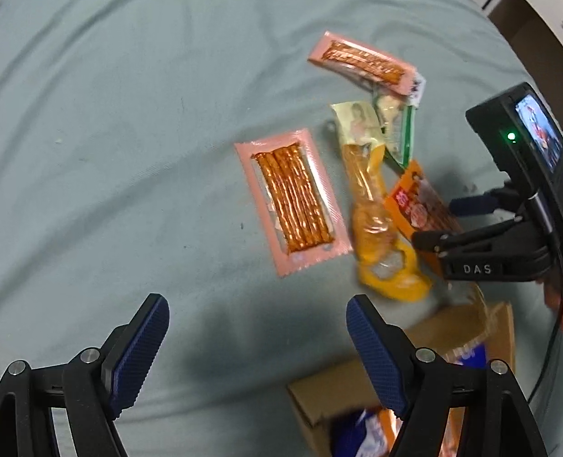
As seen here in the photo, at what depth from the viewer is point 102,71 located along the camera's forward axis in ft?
0.674

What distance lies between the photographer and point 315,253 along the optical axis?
0.213m

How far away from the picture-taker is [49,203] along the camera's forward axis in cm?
17.9

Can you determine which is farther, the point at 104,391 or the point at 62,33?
the point at 62,33

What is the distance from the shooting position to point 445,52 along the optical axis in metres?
0.302

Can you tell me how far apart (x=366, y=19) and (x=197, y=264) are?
0.351 m

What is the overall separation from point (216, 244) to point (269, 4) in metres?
0.278

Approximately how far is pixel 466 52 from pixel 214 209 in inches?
17.79

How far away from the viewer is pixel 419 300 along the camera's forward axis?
0.217 meters

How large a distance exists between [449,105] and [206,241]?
0.324 m

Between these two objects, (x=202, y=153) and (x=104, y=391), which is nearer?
(x=104, y=391)

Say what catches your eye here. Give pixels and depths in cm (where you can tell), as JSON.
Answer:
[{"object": "green-edged clear pouch", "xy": [396, 130]}, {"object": "brown cardboard box", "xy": [357, 385]}, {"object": "blue snack bag", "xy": [357, 439], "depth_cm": 15.0}]

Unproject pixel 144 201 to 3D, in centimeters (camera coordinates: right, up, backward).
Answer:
(-10.5, 2.1, -19.8)

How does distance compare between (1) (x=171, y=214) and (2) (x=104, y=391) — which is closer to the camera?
(2) (x=104, y=391)

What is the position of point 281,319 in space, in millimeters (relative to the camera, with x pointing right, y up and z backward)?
(0, -67, -202)

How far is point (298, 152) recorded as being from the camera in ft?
0.738

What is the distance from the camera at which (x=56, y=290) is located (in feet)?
0.562

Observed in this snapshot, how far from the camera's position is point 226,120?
220 millimetres
